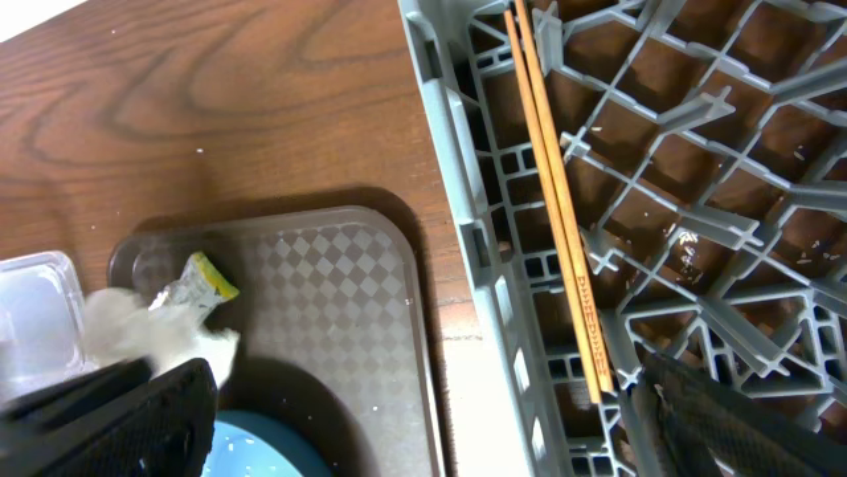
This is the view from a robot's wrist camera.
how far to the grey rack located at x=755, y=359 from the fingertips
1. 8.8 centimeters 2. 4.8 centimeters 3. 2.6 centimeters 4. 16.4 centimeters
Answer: 4
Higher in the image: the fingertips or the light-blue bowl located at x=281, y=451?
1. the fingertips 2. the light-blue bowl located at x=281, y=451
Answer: 1
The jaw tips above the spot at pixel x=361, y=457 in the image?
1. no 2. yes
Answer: 2
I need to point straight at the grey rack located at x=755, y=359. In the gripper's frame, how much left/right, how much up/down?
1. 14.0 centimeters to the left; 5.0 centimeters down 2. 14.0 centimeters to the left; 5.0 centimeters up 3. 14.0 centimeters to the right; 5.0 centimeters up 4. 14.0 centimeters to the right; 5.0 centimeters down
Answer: 4
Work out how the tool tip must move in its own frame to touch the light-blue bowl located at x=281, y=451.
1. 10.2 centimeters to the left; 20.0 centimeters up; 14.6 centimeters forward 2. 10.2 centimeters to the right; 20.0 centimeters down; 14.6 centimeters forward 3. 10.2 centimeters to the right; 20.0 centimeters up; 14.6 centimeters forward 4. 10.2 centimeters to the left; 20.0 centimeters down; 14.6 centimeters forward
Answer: 4
